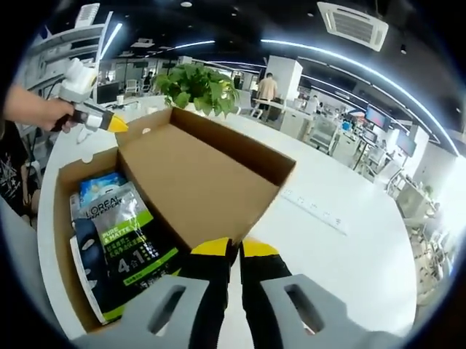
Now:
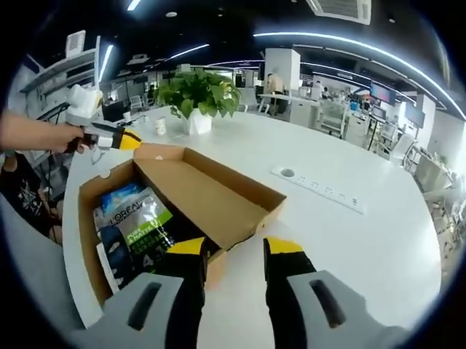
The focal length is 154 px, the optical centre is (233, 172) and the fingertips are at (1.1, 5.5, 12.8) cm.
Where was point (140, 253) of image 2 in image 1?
[116, 256]
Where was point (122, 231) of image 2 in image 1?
[98, 228]
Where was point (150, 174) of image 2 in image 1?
[133, 166]
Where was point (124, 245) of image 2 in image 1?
[99, 244]
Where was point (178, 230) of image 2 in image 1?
[157, 237]
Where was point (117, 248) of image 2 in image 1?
[91, 246]
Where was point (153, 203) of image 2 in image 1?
[133, 201]
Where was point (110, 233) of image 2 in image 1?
[85, 227]
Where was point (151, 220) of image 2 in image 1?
[129, 220]
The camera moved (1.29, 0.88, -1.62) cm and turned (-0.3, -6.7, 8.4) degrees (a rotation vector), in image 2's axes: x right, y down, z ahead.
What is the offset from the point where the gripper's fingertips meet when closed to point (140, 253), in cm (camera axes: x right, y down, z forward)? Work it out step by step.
In image 1: (116, 256)
Lens distortion: too large to triangulate
Estimated depth ≈ 13.8 cm
Right of the camera ≈ -10.9 cm
Down from the camera ≈ 9.6 cm
Offset = (right, down, depth) − fingertips = (-10.9, 9.6, 13.8) − (1.1, 5.5, 12.8) = (-12.0, 4.1, 1.0) cm
Between the fingers? no
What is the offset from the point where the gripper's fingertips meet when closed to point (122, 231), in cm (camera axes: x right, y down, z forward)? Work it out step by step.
In image 1: (98, 228)
Lens distortion: too large to triangulate
Estimated depth ≈ 15.9 cm
Right of the camera ≈ -15.2 cm
Down from the camera ≈ 8.2 cm
Offset = (right, down, depth) − fingertips = (-15.2, 8.2, 15.9) − (1.1, 5.5, 12.8) = (-16.3, 2.7, 3.1) cm
Between the fingers? no
